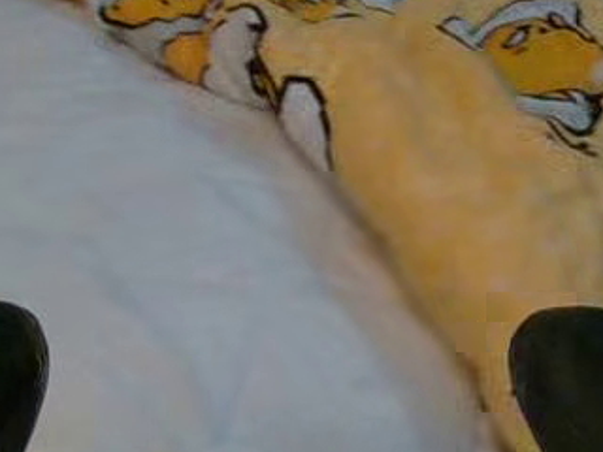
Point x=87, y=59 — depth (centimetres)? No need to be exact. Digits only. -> 67
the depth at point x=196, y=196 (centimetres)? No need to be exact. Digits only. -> 49
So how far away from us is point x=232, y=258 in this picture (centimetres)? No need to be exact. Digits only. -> 43
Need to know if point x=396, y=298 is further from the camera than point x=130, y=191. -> no
